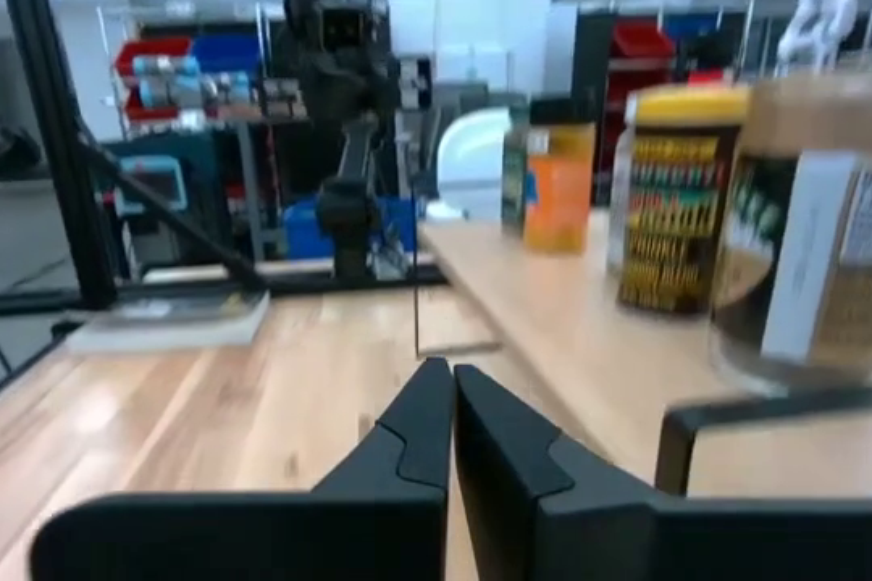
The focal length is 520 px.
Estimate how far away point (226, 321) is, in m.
0.630
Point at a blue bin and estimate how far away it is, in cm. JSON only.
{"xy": [301, 247], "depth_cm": 224.2}
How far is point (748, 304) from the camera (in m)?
0.189
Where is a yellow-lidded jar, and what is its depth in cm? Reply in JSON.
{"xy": [688, 118], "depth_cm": 22.6}
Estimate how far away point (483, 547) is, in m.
0.080
